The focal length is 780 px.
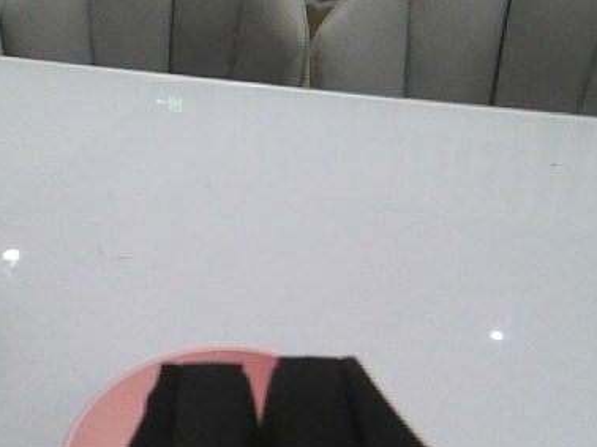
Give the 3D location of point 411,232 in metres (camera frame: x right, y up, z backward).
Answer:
(0.089, -0.007, -0.625)

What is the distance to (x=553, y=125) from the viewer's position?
81.9cm

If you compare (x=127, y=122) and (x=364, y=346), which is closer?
(x=364, y=346)

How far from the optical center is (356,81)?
1.098 m

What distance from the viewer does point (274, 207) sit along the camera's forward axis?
2.153 ft

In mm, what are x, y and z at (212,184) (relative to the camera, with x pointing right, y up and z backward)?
(-77, 35, -692)

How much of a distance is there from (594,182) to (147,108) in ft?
1.499

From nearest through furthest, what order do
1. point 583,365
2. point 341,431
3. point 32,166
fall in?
point 341,431 < point 583,365 < point 32,166

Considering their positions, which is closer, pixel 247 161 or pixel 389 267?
pixel 389 267

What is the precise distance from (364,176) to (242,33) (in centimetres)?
52.4

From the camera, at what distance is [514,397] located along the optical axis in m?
0.464

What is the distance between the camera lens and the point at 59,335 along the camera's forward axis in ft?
1.624

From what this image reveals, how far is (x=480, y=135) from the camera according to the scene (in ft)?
2.615

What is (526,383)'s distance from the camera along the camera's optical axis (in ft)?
1.559

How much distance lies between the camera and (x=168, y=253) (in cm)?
58.6

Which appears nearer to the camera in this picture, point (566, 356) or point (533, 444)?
point (533, 444)

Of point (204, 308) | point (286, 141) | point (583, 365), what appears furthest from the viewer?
point (286, 141)

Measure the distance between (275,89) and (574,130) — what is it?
1.058 ft

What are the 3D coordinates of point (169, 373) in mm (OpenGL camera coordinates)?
(-19, -22, -114)

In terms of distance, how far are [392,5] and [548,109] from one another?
0.258m

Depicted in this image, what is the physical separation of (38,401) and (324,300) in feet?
0.658

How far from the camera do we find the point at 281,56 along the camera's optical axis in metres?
1.088

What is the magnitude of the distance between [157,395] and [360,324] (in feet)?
1.369
